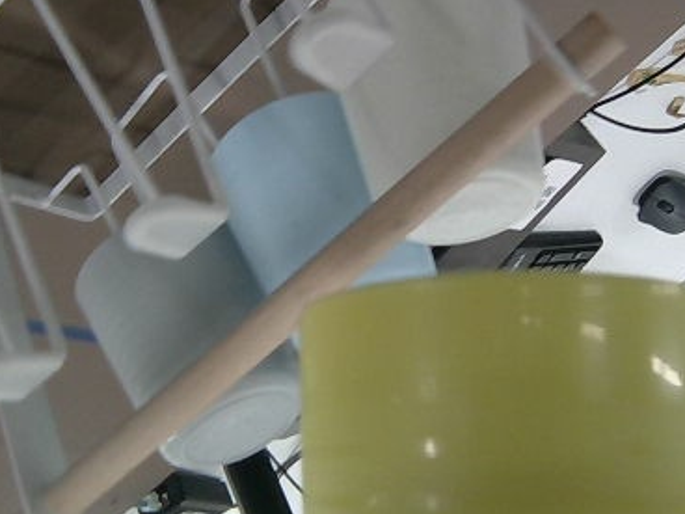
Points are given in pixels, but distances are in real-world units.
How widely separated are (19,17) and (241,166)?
110 mm

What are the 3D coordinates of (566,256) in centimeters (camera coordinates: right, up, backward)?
(24.1, 0.0, -91.2)

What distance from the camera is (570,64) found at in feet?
0.71

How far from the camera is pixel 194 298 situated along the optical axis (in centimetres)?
32.5

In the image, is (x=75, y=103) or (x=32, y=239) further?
(x=32, y=239)

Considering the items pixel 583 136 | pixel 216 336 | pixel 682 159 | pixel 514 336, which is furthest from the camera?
pixel 682 159

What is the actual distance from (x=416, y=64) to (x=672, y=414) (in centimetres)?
18.0

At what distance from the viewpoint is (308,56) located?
19.6 centimetres

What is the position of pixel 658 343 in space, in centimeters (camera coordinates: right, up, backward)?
(4.0, -1.1, -10.7)

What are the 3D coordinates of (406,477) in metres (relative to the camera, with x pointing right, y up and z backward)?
(0.008, -0.027, -0.108)

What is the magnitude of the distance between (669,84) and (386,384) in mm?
739

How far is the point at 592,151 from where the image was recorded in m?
0.67

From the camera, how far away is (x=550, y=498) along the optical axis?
102 millimetres

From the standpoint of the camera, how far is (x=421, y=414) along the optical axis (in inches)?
4.18

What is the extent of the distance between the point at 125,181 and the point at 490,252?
0.39 metres

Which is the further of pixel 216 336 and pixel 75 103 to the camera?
pixel 75 103

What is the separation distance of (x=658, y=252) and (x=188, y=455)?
0.85 meters

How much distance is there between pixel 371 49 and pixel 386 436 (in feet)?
0.39

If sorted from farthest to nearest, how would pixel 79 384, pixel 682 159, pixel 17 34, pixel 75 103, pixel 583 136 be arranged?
pixel 682 159, pixel 583 136, pixel 79 384, pixel 75 103, pixel 17 34

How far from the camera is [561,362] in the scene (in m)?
0.10

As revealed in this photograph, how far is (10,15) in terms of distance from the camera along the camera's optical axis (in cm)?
34.1

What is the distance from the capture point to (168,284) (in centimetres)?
32.9
